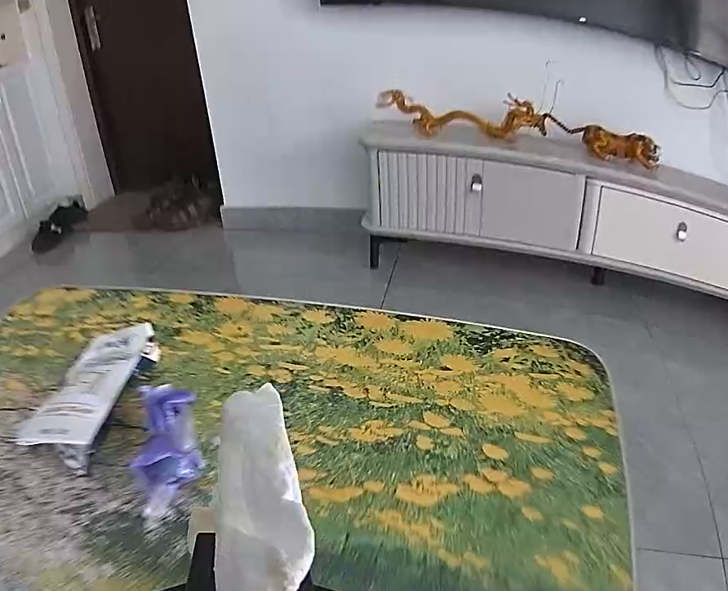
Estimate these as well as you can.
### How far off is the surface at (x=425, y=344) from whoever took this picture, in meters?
Approximately 0.39m

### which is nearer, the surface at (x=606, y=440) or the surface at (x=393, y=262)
The surface at (x=606, y=440)

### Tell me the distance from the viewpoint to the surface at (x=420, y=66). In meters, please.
Approximately 1.48m

